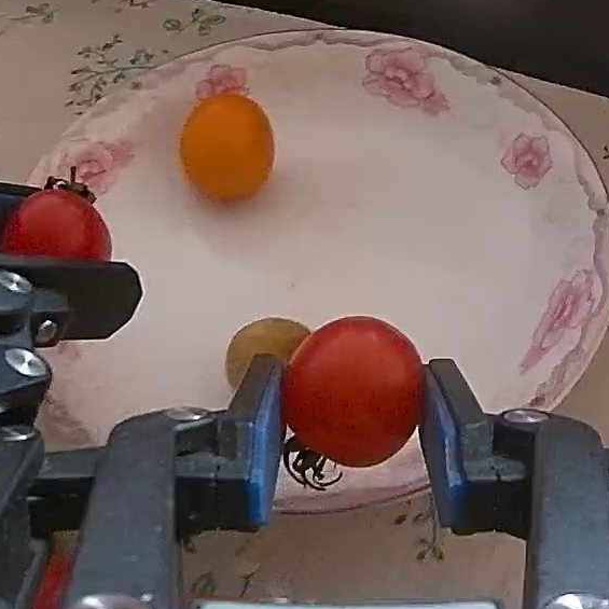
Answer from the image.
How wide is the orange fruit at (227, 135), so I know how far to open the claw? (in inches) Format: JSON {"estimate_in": 1.2}
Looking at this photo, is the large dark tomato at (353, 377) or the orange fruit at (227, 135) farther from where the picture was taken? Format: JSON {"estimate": "orange fruit"}
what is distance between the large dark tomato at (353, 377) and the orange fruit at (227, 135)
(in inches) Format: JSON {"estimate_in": 5.5}
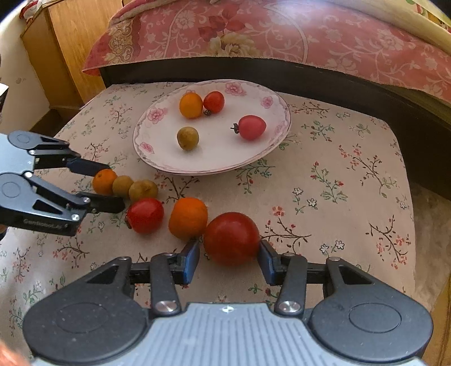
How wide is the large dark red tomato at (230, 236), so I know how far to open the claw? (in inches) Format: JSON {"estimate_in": 1.4}
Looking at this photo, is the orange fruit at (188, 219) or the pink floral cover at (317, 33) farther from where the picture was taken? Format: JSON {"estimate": "pink floral cover"}
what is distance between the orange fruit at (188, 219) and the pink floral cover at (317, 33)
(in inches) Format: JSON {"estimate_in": 11.6}
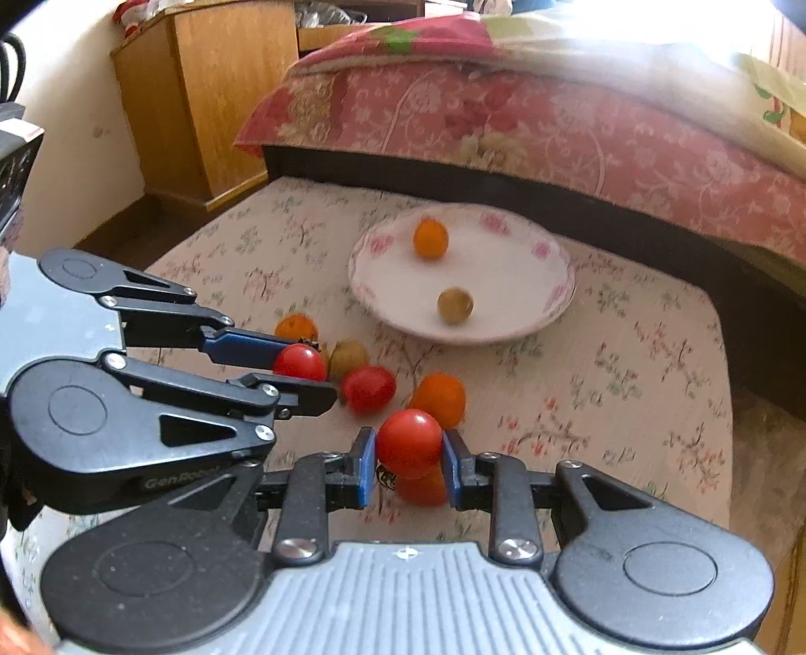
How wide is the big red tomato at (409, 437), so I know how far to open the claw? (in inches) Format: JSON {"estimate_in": 1.0}
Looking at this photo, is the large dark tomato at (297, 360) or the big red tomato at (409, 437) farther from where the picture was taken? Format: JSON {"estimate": "large dark tomato"}
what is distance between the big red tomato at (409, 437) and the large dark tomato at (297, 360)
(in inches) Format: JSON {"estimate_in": 2.8}
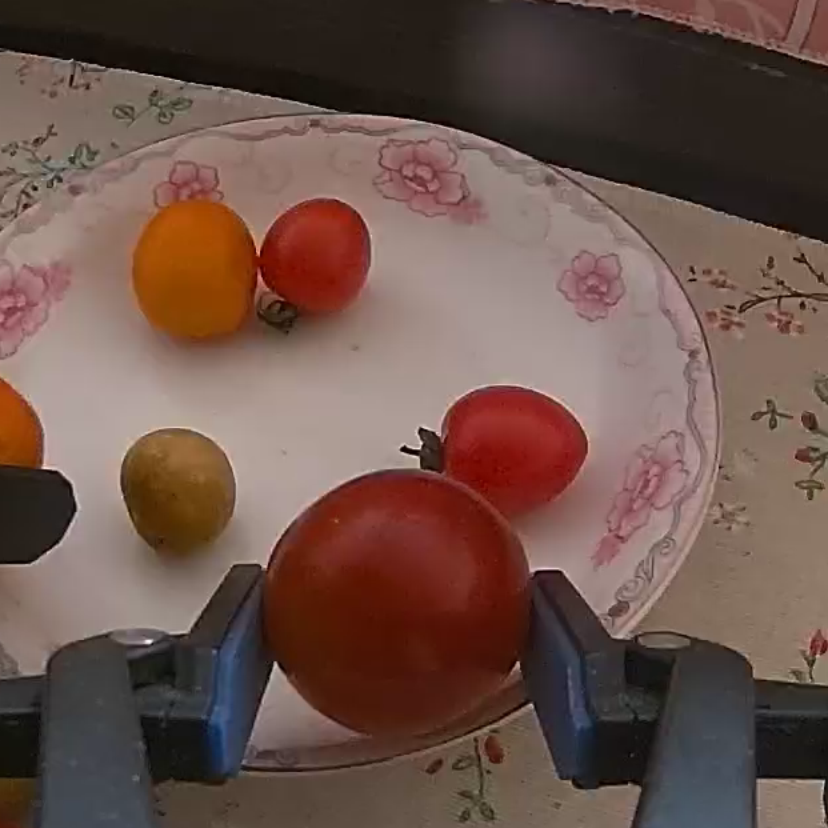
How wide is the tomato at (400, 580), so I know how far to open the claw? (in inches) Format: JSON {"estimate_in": 1.4}
